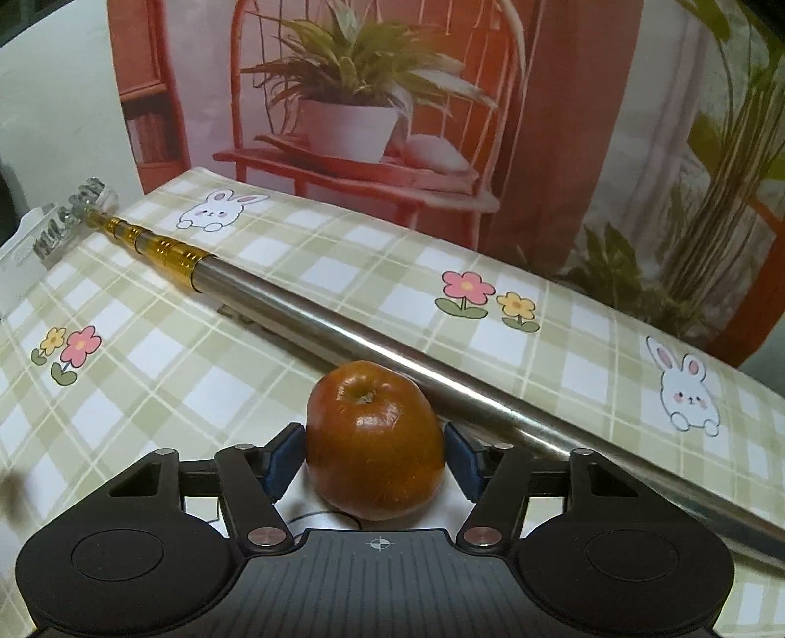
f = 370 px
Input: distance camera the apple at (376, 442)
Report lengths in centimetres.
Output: 11.5 cm
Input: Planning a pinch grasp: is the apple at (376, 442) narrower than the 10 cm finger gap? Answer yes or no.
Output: Yes
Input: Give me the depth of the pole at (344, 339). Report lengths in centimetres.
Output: 19.5 cm
